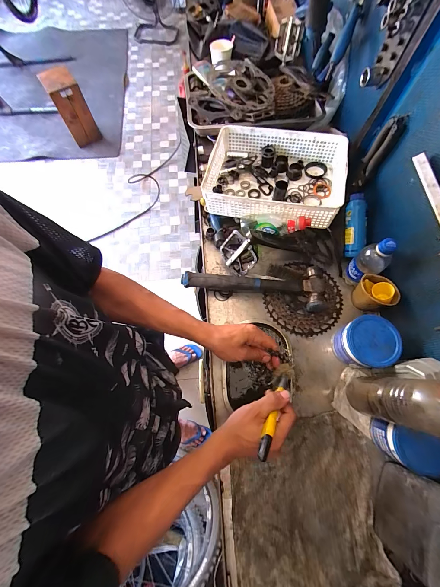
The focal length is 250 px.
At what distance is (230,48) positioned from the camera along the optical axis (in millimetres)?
847

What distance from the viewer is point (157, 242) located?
165.5cm

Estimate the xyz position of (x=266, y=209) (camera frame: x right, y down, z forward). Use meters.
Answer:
(0.111, -0.199, 0.601)

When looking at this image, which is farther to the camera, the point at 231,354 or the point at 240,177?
the point at 240,177

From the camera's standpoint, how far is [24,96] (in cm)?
200.5

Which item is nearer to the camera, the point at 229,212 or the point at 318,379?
the point at 318,379

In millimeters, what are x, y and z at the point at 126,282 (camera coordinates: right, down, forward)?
(-160, -20, 434)

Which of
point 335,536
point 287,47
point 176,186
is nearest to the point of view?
point 335,536

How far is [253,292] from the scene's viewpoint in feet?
2.105

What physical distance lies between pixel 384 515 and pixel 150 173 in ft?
6.398

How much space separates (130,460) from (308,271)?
525mm

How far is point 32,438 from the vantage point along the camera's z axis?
0.191 metres

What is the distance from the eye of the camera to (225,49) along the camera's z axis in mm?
847

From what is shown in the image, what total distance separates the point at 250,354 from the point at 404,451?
31.4 centimetres

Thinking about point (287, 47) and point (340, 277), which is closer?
point (340, 277)

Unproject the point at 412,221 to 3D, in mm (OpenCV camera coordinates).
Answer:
(389, -145, 510)

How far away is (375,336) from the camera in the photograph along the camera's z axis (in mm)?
509

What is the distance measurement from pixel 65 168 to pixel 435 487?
235.2 centimetres

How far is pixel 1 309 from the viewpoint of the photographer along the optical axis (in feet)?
0.651

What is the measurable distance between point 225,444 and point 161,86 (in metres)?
2.657

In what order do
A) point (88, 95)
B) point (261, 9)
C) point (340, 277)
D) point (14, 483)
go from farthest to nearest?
point (88, 95)
point (261, 9)
point (340, 277)
point (14, 483)

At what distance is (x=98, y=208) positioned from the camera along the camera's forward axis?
1713 mm

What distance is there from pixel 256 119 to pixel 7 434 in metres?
0.816
